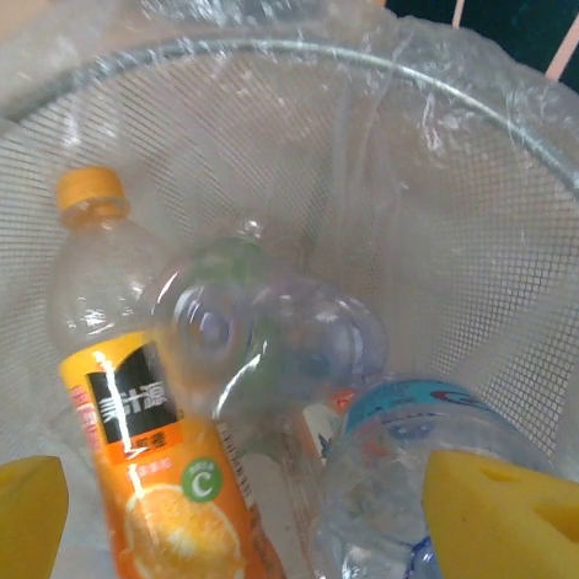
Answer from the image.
Projected onto the approach axis, the distance from the fingertips to the orange bottle near (148, 455) comes to 0.065 m.
The lateral offset of the orange bottle near (148, 455) from the gripper fingertips is 0.033 m to the left.
